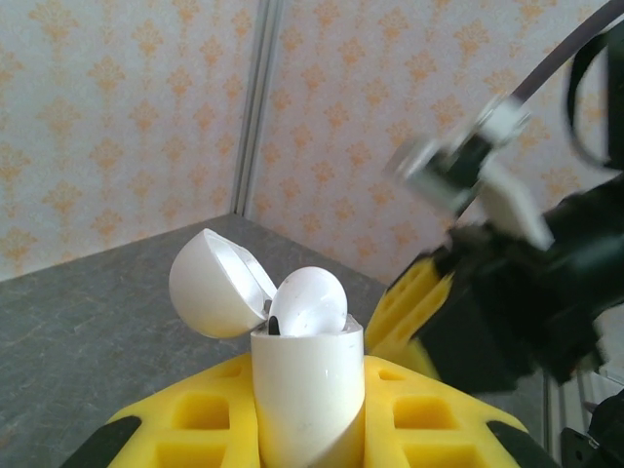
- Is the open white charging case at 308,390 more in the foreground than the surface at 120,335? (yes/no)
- Yes.
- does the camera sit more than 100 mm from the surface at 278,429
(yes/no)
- No.
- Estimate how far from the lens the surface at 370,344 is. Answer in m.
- 0.225 m.
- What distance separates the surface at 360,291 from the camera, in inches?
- 28.5 in.
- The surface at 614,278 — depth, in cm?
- 17.7 cm.
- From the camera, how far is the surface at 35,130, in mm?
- 527 mm.
